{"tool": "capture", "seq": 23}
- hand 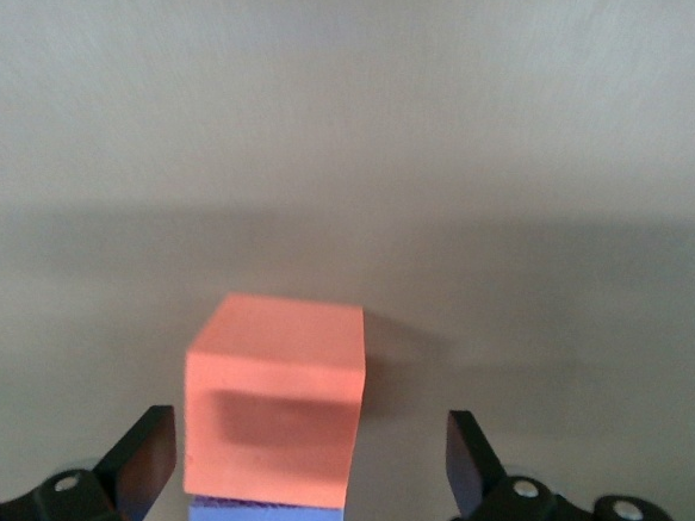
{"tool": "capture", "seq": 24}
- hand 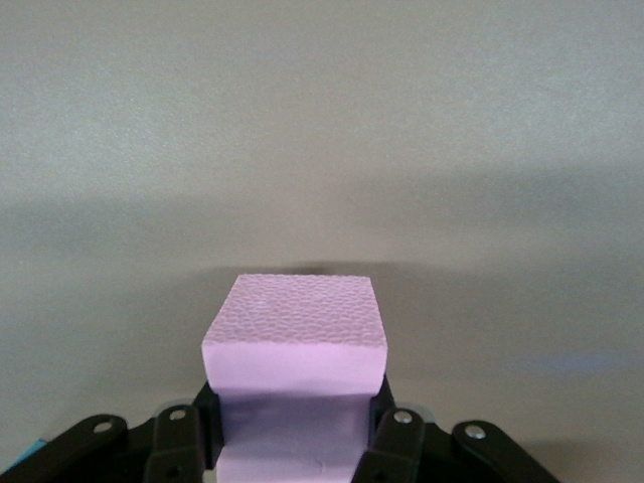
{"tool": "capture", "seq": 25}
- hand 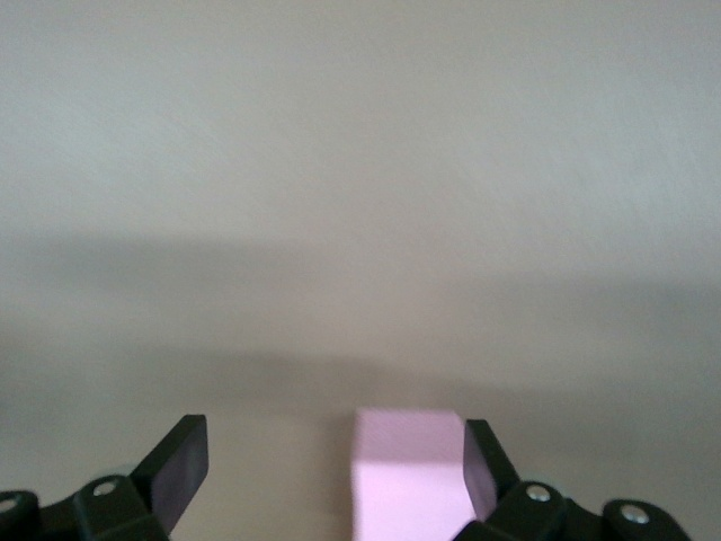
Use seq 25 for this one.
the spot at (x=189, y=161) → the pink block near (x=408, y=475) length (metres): 0.206
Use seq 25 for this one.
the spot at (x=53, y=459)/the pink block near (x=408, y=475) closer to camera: pink block near (x=408, y=475)
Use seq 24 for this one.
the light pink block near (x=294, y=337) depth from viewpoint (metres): 0.122
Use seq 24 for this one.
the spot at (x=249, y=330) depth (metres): 0.125
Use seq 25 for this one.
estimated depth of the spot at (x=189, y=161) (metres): 0.251
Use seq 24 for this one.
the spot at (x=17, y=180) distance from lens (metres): 0.212
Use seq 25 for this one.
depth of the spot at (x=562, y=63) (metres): 0.234
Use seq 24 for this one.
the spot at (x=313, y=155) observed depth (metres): 0.207
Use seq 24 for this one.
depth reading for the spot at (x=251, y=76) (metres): 0.199
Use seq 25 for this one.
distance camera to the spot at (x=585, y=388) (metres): 0.258
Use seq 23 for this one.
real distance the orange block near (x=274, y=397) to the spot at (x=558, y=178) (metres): 0.142
